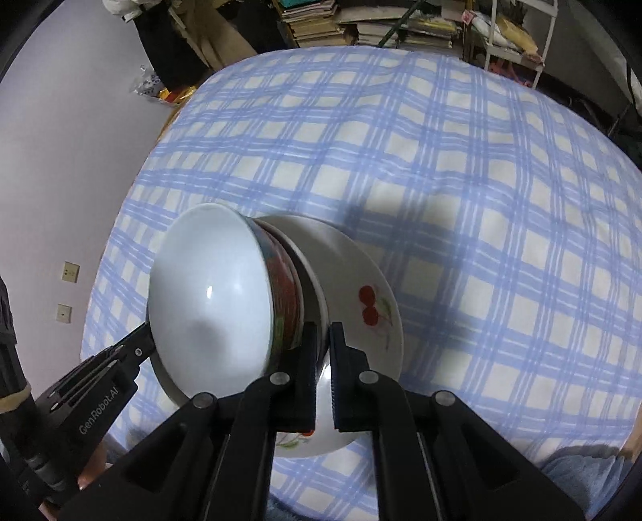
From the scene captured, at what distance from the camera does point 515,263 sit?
6.12 inches

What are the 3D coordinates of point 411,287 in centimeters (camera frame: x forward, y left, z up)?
(17.6, -6.7, -1.6)

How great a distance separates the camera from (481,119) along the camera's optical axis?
190mm

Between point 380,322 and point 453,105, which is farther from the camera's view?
point 453,105

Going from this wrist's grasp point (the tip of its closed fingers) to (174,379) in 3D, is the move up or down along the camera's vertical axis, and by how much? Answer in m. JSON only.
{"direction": "down", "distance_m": 0.038}

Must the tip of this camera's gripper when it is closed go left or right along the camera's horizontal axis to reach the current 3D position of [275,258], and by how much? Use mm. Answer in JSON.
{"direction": "left", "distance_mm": 20}

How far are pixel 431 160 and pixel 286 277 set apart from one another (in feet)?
0.580

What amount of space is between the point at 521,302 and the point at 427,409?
15.4cm

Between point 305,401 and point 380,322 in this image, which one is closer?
point 305,401

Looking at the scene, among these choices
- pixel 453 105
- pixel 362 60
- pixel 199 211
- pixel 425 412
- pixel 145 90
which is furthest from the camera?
pixel 145 90

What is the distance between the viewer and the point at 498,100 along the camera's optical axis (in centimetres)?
18.6

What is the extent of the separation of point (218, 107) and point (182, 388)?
371 millimetres

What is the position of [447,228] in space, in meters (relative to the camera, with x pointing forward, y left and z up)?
(0.174, -0.099, 0.029)

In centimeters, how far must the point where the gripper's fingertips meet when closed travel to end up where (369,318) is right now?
3.5

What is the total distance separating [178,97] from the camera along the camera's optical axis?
747mm

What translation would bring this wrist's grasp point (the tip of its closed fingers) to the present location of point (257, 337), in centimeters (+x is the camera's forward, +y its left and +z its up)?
(0.5, 3.7, -0.4)

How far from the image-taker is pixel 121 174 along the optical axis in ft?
2.586

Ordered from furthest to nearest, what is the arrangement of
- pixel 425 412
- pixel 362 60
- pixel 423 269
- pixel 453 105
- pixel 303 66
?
1. pixel 303 66
2. pixel 362 60
3. pixel 453 105
4. pixel 423 269
5. pixel 425 412

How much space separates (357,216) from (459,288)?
0.326 ft

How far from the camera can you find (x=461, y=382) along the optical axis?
15.0cm

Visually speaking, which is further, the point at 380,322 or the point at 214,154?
the point at 214,154

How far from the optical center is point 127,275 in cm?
27.0

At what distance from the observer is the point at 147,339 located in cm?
13.3

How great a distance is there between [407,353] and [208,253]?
0.500 feet

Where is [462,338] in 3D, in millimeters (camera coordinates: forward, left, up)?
(157, -106, -54)

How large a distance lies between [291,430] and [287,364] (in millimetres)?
27

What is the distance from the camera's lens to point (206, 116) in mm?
299
